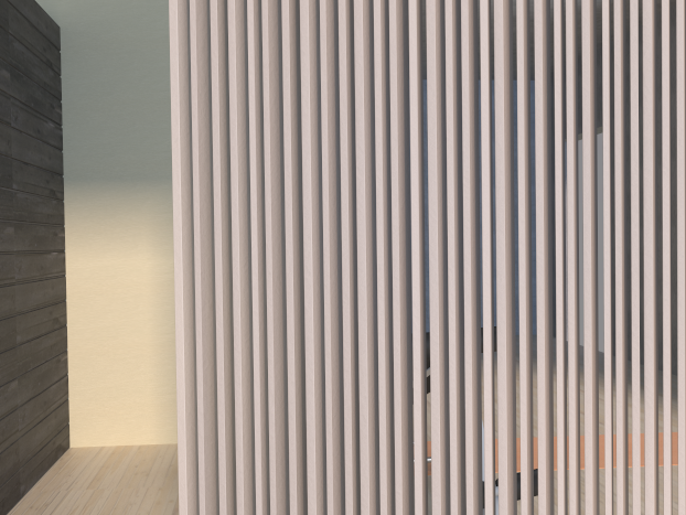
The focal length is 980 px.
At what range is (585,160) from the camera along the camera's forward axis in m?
1.64

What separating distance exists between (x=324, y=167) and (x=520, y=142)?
1.08ft

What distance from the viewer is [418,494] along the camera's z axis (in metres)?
1.62

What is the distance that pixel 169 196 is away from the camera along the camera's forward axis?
508cm

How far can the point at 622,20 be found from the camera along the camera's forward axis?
1659mm

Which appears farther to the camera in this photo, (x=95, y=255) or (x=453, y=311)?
(x=95, y=255)

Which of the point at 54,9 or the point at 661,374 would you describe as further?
the point at 661,374

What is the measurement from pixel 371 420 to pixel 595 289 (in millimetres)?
446

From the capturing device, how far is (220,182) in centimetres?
159

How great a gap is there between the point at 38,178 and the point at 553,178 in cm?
689

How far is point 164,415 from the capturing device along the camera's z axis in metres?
5.09

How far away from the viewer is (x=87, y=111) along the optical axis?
504 cm

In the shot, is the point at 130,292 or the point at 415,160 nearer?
the point at 415,160

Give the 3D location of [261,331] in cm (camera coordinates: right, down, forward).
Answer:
(-13, 12, 161)

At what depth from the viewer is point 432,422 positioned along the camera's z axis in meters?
1.63

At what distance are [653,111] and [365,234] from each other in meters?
0.54

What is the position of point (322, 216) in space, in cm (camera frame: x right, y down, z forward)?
(-3, -7, 164)

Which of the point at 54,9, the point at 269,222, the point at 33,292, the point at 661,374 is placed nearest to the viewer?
the point at 269,222

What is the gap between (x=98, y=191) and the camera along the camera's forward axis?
5048 mm

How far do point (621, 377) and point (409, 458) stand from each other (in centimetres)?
39

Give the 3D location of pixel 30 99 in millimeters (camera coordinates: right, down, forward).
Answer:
(-1366, -689, 4336)

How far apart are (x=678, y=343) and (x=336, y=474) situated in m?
0.63

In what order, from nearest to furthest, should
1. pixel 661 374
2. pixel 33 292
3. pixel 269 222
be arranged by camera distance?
1. pixel 269 222
2. pixel 33 292
3. pixel 661 374
